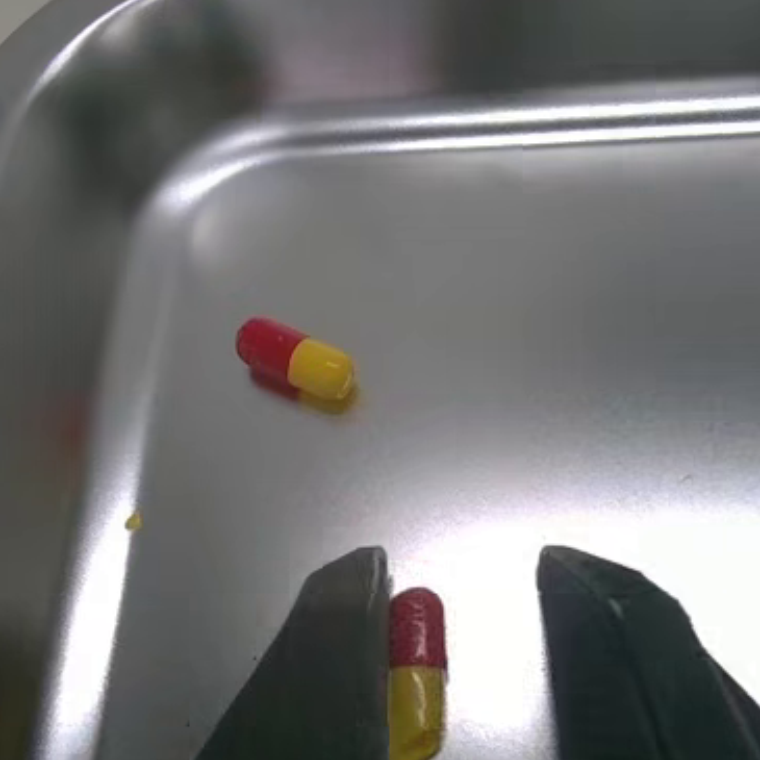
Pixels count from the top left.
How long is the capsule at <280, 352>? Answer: Maybe 19mm.
